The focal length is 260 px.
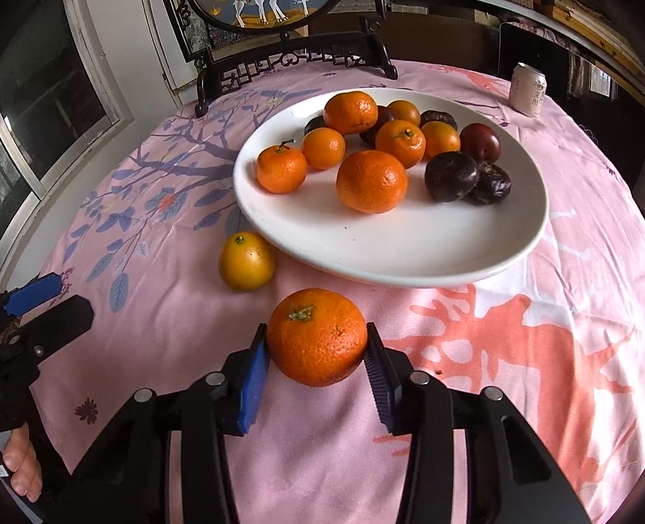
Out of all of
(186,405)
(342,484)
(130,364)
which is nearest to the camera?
(186,405)

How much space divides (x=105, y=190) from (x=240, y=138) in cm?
26.0

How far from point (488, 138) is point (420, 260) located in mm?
136

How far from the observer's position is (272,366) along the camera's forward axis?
129 millimetres

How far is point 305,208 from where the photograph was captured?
0.599 feet

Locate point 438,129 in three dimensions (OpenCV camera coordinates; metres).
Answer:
(0.097, -0.111, 0.178)

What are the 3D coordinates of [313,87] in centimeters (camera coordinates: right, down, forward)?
(-1.4, -29.5, 35.9)

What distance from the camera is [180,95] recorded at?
104.4 cm

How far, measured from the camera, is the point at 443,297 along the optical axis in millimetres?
137

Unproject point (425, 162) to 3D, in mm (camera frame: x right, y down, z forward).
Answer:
(89, -86, 197)

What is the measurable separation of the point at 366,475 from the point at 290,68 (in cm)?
65.9

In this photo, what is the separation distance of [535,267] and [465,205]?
7.2cm

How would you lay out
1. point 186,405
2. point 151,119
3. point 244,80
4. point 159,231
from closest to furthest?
point 186,405, point 159,231, point 244,80, point 151,119

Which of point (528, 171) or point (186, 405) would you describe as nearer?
point (186, 405)

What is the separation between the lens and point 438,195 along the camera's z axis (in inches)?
6.32

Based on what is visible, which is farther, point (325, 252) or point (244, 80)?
point (244, 80)

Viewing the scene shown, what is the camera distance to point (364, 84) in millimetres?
344

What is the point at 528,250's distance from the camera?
4.25 inches

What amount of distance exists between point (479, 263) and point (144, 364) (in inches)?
8.65

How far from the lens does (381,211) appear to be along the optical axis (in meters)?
0.15

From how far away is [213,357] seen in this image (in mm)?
135

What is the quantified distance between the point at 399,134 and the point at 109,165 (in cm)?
129.5

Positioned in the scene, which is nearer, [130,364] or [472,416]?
[472,416]
